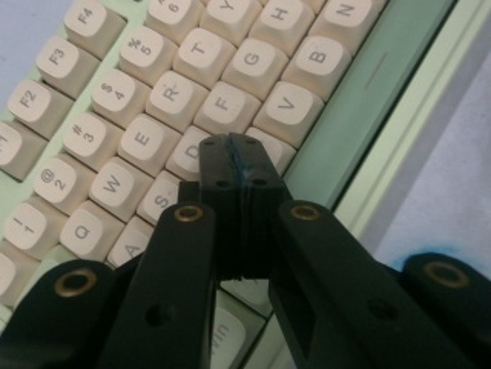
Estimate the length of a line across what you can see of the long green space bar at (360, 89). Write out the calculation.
Real size ≈ 2.2 cm
Endpoints: (342, 79), (389, 107)
Size in the image = √((389 − 342)² + (107 − 79)²) = 55 px
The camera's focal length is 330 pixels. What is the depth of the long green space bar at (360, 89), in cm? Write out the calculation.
Depth = focal length × real size / size in the image = 330 × 2.2 / 55 = 13.2 cm
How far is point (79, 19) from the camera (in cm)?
16.5
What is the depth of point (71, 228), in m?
0.140
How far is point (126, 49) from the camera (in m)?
0.158
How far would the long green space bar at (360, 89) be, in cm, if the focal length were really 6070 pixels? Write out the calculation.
Depth = focal length × real size / size in the image = 6070 × 2.2 / 55 = 242.8 cm
